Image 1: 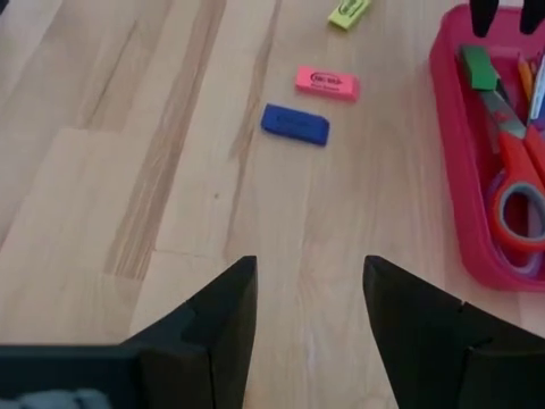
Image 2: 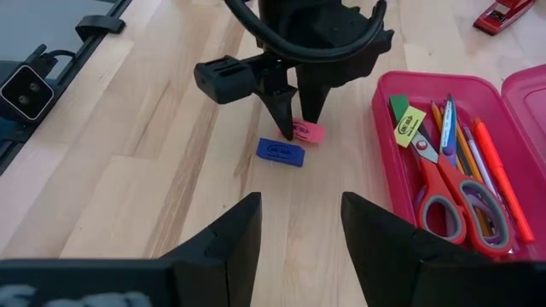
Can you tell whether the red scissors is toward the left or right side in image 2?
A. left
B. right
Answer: B. right
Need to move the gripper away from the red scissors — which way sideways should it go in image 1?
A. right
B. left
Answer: B. left
